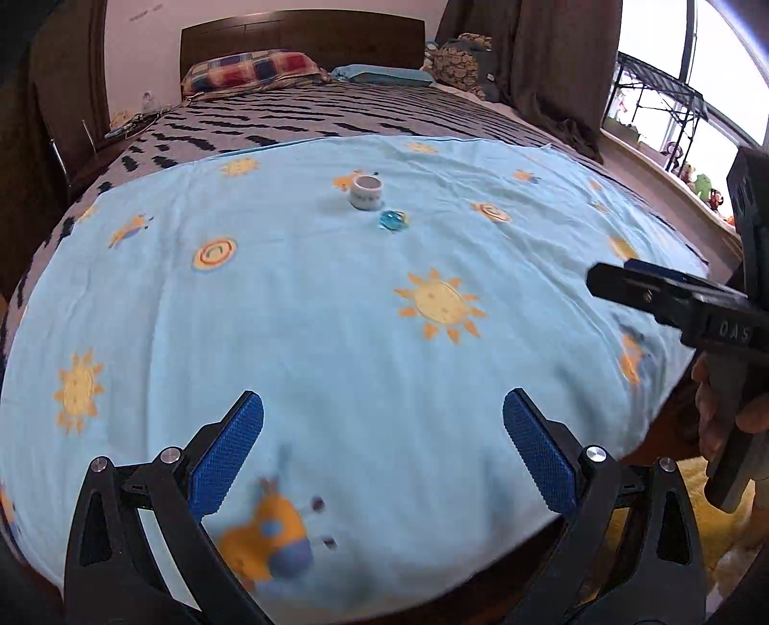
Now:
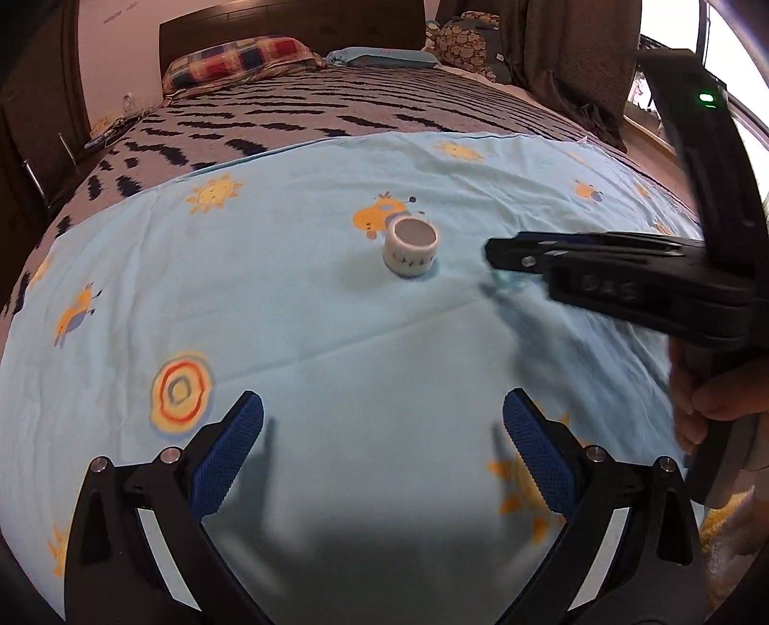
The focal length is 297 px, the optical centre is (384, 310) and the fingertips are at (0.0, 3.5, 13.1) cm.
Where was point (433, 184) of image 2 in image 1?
[393, 166]
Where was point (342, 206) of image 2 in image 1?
[327, 175]
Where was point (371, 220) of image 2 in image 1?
[345, 183]
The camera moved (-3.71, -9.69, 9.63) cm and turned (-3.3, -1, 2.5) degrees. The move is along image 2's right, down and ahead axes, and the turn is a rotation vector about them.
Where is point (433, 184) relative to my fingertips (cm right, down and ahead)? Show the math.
Match in image 1: (393, 166)
Lens distortion: too large to triangulate
Depth: about 25.9 cm
Right of the camera: about 4.5 cm
Down from the camera: about -11.8 cm
From the fingertips = (right, down, depth) - fingertips = (4.5, -11.8, 25.9) - (0.0, 3.5, 13.1) = (4.5, -15.3, 12.8) cm
Would closing now pinch that exact spot? no
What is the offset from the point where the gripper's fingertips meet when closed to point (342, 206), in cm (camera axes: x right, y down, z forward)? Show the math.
Match in image 1: (327, 175)
Lens distortion: too large to triangulate
Depth: about 23.1 cm
Right of the camera: about -3.5 cm
Down from the camera: about -8.4 cm
From the fingertips = (right, down, depth) - fingertips = (-3.5, -8.4, 23.1) - (0.0, 3.5, 13.1) = (-3.5, -11.9, 10.0) cm
Would closing now pinch that exact spot? no
